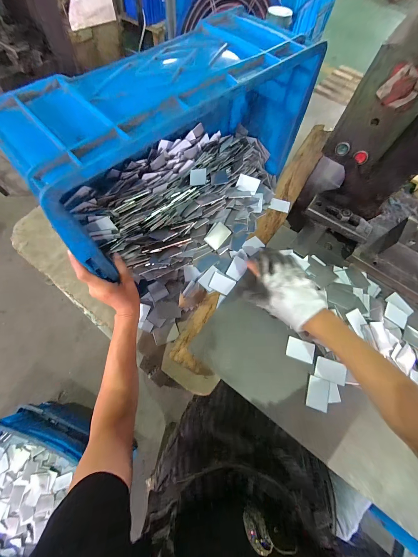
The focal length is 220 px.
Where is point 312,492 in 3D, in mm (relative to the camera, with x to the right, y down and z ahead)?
(180, 374, 387)

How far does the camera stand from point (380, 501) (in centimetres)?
31.5

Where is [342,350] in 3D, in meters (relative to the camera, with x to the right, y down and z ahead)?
(0.178, 0.096, 0.296)

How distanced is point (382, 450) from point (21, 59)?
1397 mm

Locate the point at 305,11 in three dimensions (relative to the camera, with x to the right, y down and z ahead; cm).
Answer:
(62.0, -171.9, 142.9)

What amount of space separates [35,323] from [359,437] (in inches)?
66.23

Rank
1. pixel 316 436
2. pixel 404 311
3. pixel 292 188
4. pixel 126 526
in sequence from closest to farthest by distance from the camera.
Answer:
pixel 126 526
pixel 316 436
pixel 404 311
pixel 292 188

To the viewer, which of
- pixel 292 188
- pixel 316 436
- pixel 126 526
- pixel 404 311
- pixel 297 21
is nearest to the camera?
pixel 126 526

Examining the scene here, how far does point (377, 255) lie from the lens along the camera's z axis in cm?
45.5

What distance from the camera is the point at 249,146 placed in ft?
1.684

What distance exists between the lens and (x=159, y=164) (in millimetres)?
433

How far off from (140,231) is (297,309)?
32.4 cm

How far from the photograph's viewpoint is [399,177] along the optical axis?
0.480 m

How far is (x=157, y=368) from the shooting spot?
43.9cm

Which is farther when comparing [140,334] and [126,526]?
[140,334]

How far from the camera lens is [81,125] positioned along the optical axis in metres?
0.240

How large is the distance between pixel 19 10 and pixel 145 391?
1498 mm

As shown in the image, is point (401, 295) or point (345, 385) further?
point (401, 295)

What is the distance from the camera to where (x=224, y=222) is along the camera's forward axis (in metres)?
0.471

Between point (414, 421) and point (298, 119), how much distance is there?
0.496 meters

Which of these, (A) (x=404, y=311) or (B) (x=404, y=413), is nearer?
(B) (x=404, y=413)

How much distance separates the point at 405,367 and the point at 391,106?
477 mm

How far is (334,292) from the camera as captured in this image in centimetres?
43.1
